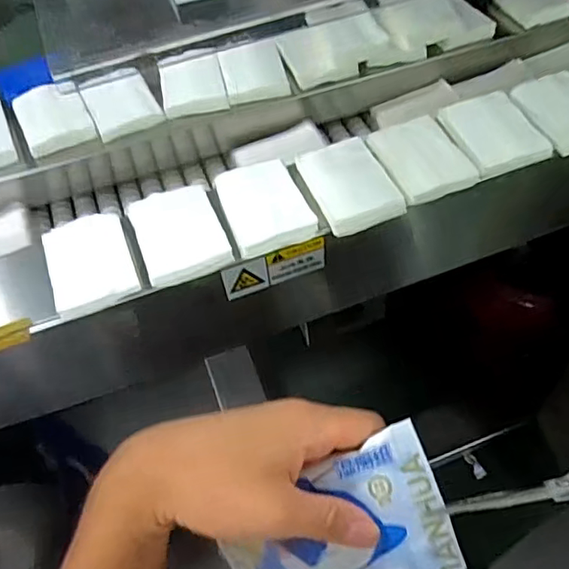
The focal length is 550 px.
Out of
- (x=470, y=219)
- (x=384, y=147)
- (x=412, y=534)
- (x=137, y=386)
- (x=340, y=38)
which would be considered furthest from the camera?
(x=137, y=386)

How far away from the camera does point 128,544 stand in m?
0.280

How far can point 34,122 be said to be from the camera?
2.009 feet

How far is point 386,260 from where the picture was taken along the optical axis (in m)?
1.098

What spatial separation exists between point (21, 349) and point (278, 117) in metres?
0.656

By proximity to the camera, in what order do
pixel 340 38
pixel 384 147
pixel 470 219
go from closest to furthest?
pixel 384 147
pixel 340 38
pixel 470 219

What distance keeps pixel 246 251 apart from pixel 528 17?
477 millimetres

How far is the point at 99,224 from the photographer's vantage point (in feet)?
1.697

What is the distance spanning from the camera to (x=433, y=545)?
31.1 cm

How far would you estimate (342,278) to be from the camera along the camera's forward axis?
46.54 inches

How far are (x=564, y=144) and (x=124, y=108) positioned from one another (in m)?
0.464

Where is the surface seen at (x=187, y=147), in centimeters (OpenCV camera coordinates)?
(-11.8, -16.8, 67.2)

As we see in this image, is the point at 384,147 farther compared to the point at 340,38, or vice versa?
the point at 340,38

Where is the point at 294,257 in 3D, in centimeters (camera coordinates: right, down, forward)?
(1.0, -2.6, 52.9)

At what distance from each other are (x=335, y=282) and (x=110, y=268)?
766mm

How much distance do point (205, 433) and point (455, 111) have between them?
449 millimetres

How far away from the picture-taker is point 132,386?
3.800 feet

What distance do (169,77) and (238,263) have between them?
275 millimetres

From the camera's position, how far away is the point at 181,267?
491 millimetres

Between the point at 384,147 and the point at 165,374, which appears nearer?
the point at 384,147

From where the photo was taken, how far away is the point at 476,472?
4.178 ft

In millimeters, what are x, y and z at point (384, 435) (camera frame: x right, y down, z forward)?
(57, 86, 313)

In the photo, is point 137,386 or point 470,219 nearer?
point 470,219
